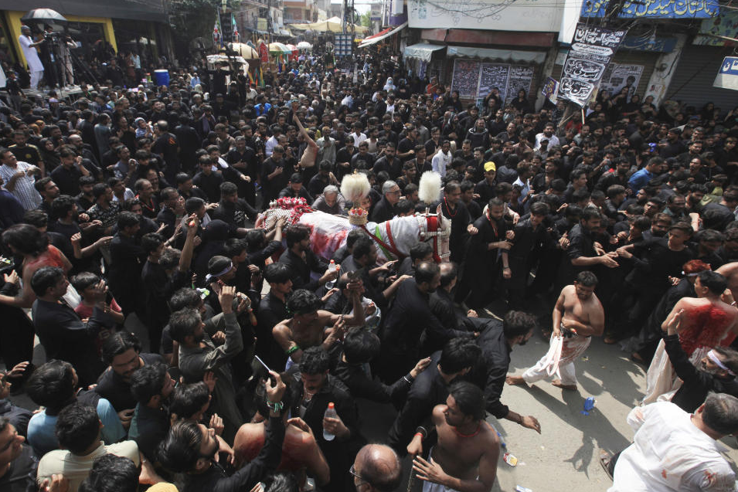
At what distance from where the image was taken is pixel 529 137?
981 centimetres

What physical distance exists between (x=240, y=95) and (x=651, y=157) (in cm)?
1094

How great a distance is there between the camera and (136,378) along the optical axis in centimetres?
234

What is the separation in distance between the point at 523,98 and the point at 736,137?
5.64m

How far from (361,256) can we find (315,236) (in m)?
1.05

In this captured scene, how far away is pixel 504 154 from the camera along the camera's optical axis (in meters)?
7.66

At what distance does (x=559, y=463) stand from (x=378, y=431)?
65.3 inches

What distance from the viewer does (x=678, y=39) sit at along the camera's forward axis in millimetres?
11781

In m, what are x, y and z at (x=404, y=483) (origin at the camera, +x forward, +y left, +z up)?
(3.40, -0.31, -2.05)

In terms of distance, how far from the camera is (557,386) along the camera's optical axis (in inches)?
172

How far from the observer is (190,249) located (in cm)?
397

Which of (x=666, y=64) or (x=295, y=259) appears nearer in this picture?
(x=295, y=259)

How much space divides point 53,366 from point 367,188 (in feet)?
13.0

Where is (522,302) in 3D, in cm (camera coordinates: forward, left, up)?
(542, -211, -78)

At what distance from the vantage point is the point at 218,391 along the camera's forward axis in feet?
9.73

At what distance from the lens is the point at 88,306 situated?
325 centimetres

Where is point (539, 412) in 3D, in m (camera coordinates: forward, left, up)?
(4.06, -1.77, -1.72)

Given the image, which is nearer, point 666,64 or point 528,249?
point 528,249

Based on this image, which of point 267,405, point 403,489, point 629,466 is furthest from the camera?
point 403,489

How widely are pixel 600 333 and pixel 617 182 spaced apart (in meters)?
3.98

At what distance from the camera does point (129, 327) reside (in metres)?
5.07

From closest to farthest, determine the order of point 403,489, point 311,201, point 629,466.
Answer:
1. point 629,466
2. point 403,489
3. point 311,201
